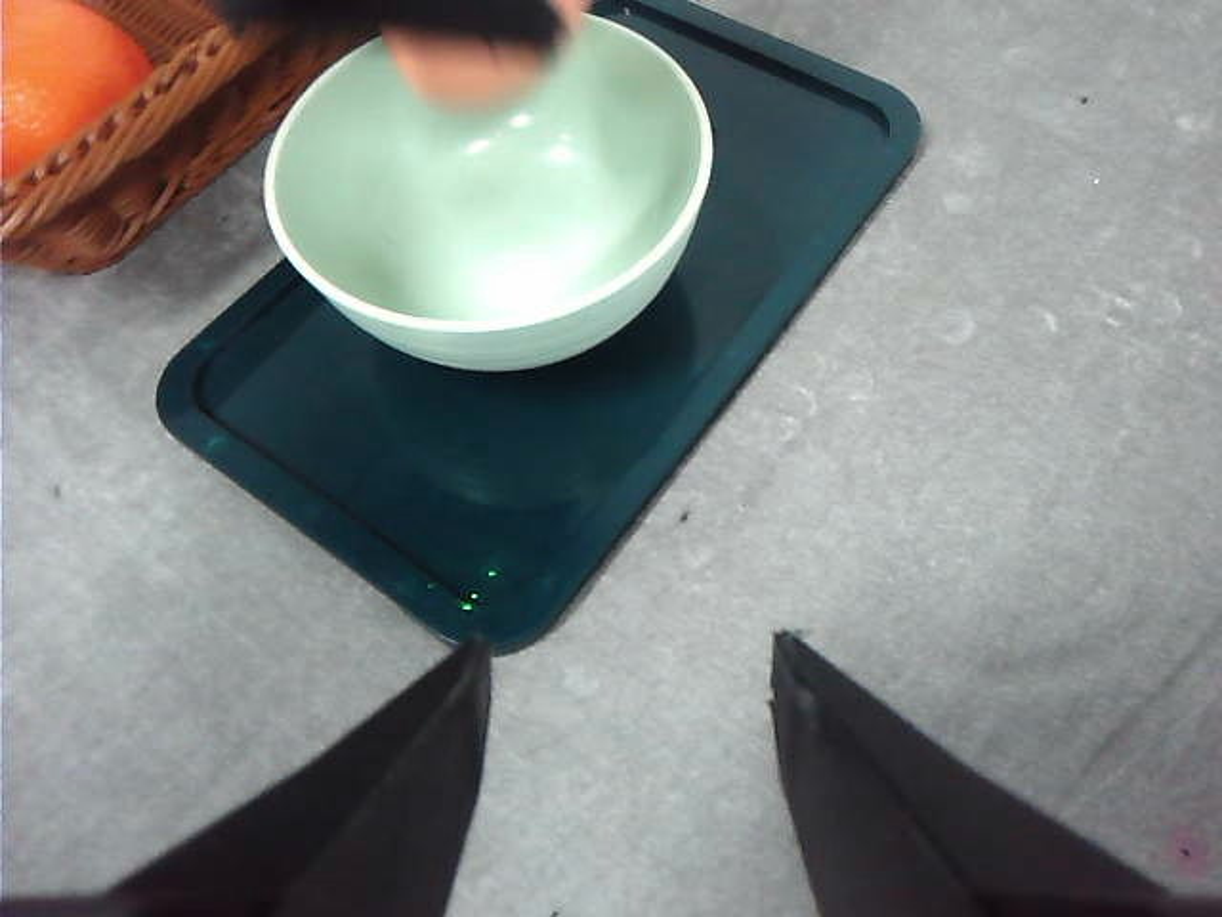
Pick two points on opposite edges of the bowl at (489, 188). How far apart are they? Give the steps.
Actual size ≈ 12.7 cm
Edges: (270, 227), (708, 174)
Size in the image = √((708 - 270)² + (227 - 174)²) = 441 px
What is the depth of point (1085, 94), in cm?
34.9
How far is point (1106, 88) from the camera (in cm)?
35.0
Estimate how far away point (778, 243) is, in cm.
31.5
